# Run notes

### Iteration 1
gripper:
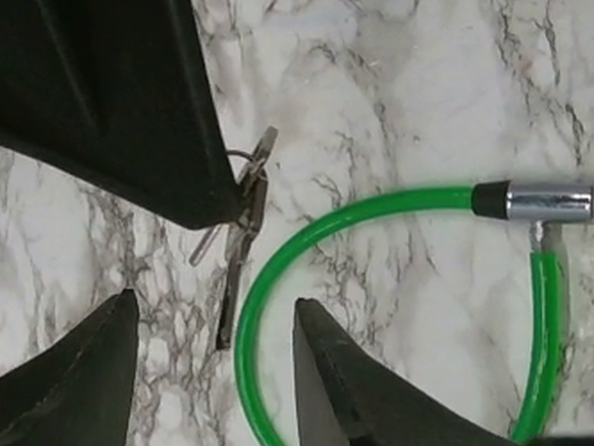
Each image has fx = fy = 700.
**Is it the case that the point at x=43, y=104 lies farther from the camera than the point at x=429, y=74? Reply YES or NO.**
NO


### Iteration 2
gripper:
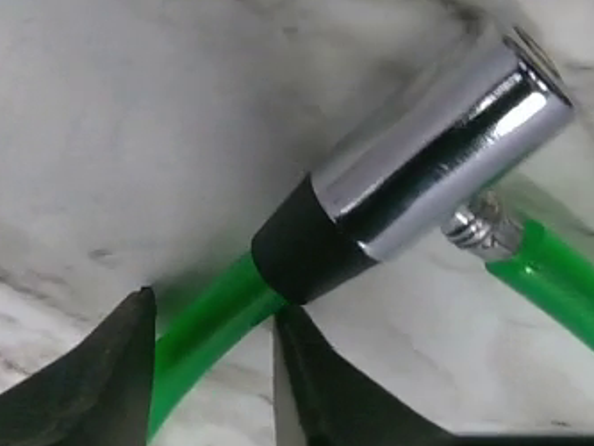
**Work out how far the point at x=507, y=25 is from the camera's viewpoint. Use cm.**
11.7cm

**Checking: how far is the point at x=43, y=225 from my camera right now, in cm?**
14.0cm

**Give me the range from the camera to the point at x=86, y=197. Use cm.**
13.7cm

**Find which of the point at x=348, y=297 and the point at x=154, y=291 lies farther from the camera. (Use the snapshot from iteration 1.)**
the point at x=154, y=291


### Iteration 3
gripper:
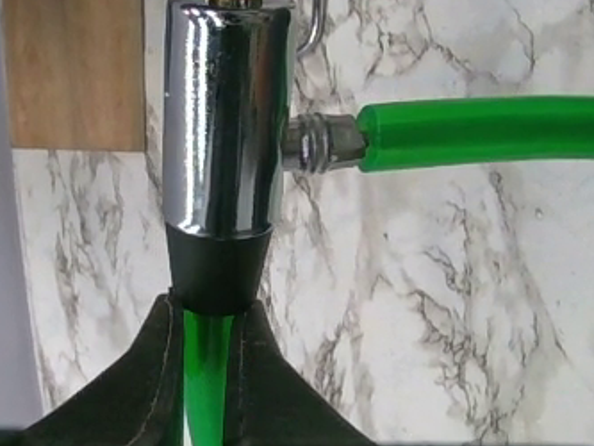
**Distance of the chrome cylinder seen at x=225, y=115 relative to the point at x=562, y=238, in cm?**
27.9cm


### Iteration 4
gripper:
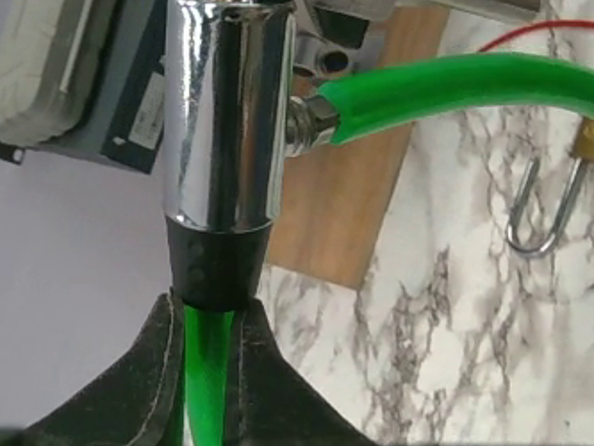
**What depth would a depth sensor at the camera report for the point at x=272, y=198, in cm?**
13.1cm

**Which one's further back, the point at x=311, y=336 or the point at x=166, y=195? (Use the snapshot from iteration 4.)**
the point at x=311, y=336

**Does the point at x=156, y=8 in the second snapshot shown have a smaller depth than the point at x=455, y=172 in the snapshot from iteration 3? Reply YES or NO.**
YES


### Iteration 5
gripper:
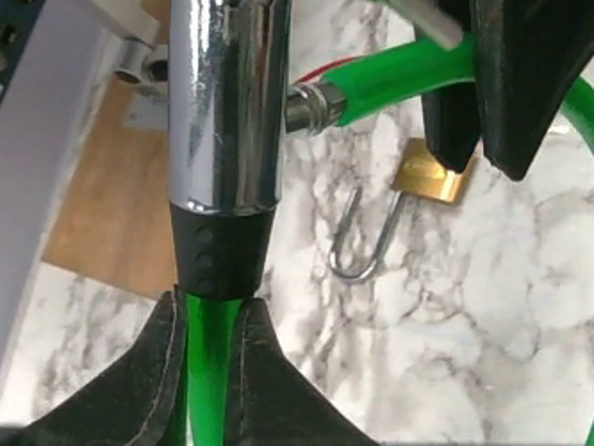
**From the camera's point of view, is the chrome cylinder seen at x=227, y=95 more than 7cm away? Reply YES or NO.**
YES

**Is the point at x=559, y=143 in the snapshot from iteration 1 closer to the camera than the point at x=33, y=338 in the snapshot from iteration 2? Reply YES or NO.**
NO

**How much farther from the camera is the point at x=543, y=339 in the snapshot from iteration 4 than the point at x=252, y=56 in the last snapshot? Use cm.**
40.9cm

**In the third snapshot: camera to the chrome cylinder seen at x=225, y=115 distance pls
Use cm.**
11.2cm

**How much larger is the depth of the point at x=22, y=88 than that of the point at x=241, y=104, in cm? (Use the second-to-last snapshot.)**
35.2cm

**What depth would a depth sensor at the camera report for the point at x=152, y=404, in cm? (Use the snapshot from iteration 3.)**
8.7cm

